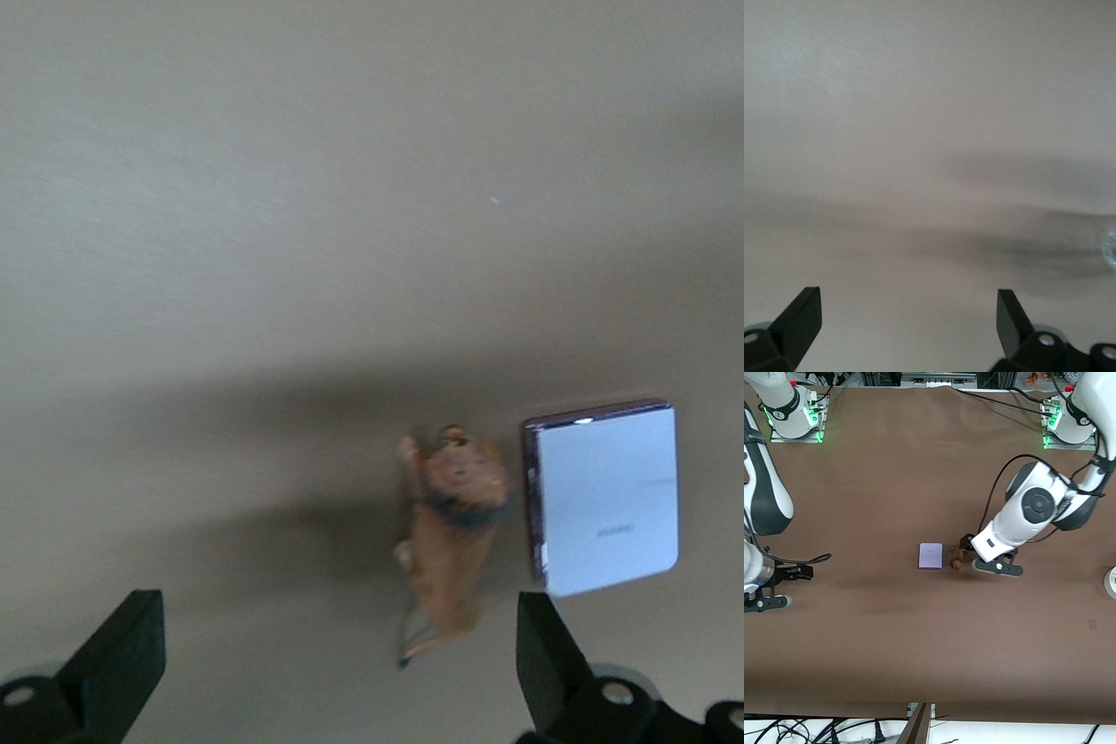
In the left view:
Seen from the camera, the lion located at (452,537) lies at a depth of 237 millimetres.
Compared with the fingertips, the lion located at (452,537) sits off to the side by 39 millimetres to the right.
The fingertips would come level with the phone located at (603,497) after a forward move of 128 millimetres.
